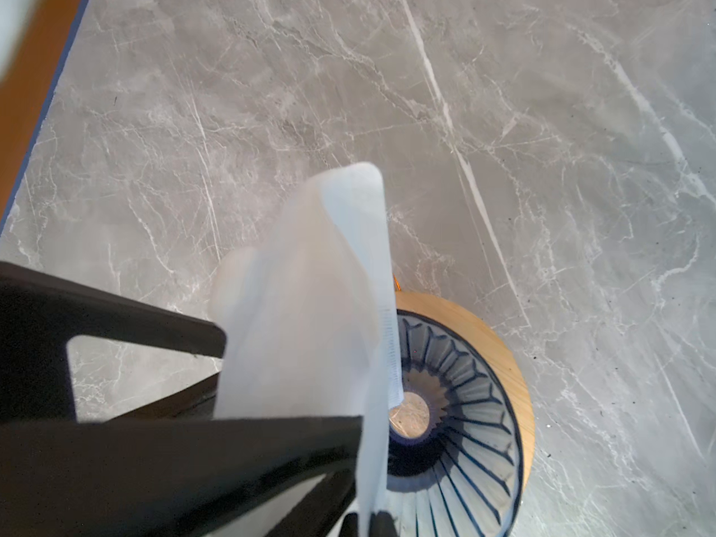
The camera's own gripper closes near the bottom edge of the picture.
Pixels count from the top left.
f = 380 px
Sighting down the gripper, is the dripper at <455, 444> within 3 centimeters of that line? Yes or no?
no
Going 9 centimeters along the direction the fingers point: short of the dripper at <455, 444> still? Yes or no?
no
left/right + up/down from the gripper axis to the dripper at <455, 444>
right 3.8 centimeters and down 3.6 centimeters
